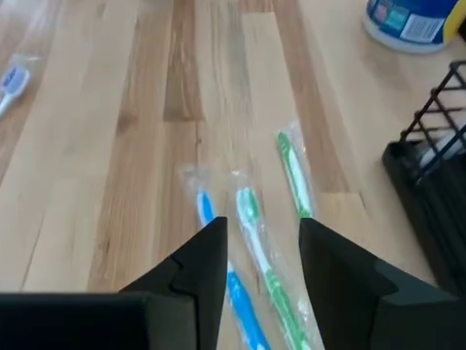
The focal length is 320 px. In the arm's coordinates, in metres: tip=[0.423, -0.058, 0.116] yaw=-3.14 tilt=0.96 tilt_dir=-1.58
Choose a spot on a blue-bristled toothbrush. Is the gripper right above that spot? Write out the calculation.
Blue-bristled toothbrush: at (244, 306)
Spot straight below the gripper: (245, 307)
Gap right in the picture ≈ -0.001 m
Gap up in the picture ≈ 0.001 m
Picture right, in the arm's axes = (cos(yaw), sin(yaw)) = (cos(-3.14), sin(-3.14)) = (-1.000, -0.002)
Picture up, in the arm's axes = (-sin(yaw), cos(yaw)) = (0.002, -1.000)
Move = gap right × picture right + gap up × picture up = -0.001 × (-1.000, -0.002) + 0.001 × (0.002, -1.000) = (0.001, -0.001) m
Goal = tip + move = (0.423, -0.058) + (0.001, -0.001) = (0.424, -0.059) m
Distance to move = √(0.001² + (-0.001)²) = 0.001 m
Lined up (within 0.02 m)? 0.001 < 0.02, so yes
